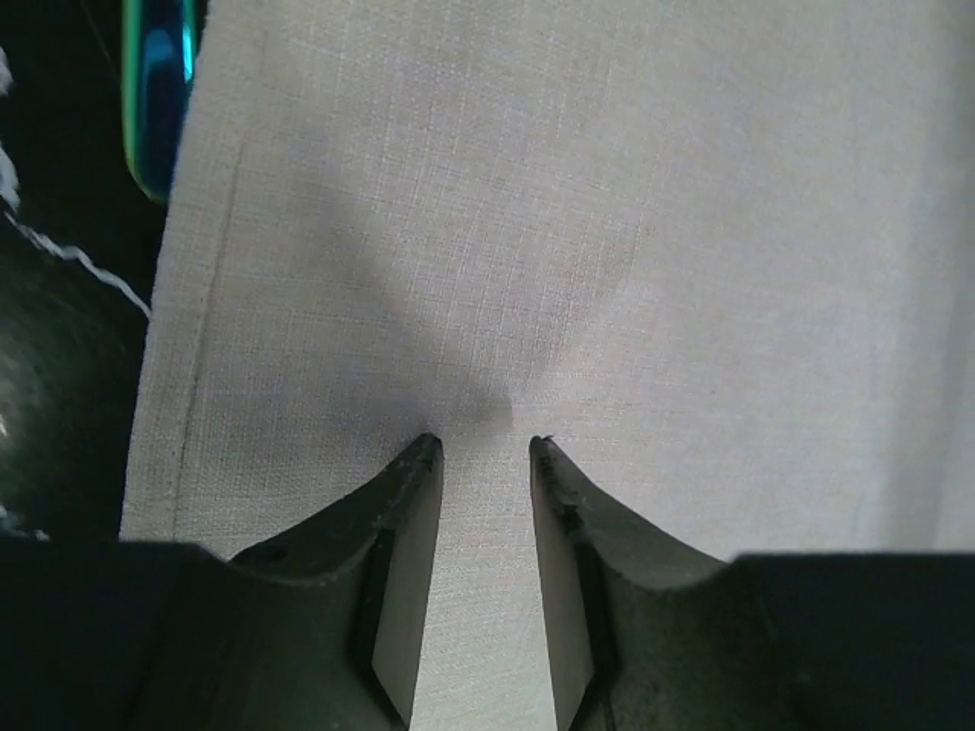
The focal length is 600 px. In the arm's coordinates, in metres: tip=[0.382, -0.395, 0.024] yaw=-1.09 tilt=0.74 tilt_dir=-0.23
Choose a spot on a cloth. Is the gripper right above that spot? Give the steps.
Cloth: pixel (658, 235)
Spot straight below the gripper: (468, 437)
Error right in the picture ≈ 0.059 m
Error up in the picture ≈ 0.049 m
Picture right, in the arm's axes = (cos(yaw), sin(yaw)) = (cos(-1.09), sin(-1.09)) = (0.462, -0.887)
Picture up, in the arm's axes = (-sin(yaw), cos(yaw)) = (0.887, 0.462)
Move = error right · picture right + error up · picture up = 0.059 · (0.462, -0.887) + 0.049 · (0.887, 0.462) = (0.071, -0.030) m
Goal = tip + move = (0.382, -0.395) + (0.071, -0.030) = (0.453, -0.425) m
Distance to move = √(0.071² + (-0.030)²) = 0.077 m
Lined up (within 0.02 m)? 0.077 ≥ 0.02, so no
